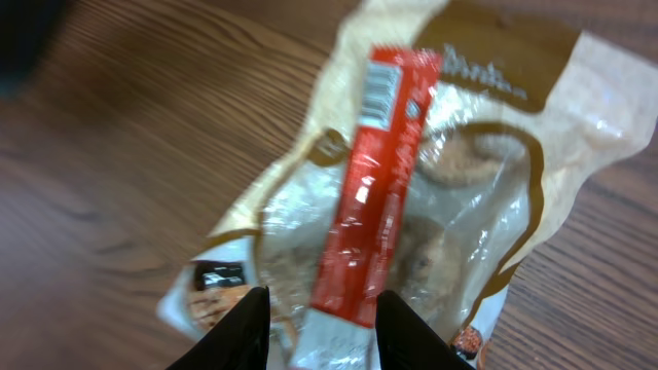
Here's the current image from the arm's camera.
Input: how far left right up down to get on the snack pouch at pixel (542, 113)
Output: 3.6 inches to the right, then 1.6 inches up.
Input: If the gripper moves 5 inches in the direction it points, is it still short of the thin red packet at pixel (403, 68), or not?
Output: No.
Input: how far in front of the tool tip is the snack pouch at pixel (542, 113), along the approach
Output: 2.7 inches.
Input: Right or left: which way to slide the gripper toward the thin red packet?
Output: Right.
